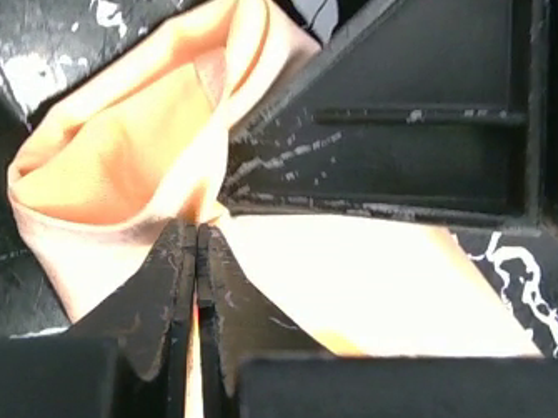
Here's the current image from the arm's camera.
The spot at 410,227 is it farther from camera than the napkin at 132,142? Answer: yes
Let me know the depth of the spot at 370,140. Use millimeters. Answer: around 157 mm
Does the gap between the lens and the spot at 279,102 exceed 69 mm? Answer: yes
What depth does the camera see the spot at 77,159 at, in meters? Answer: around 0.153 m
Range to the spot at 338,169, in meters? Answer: around 0.160 m
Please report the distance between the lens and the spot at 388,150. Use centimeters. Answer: around 15.6 cm
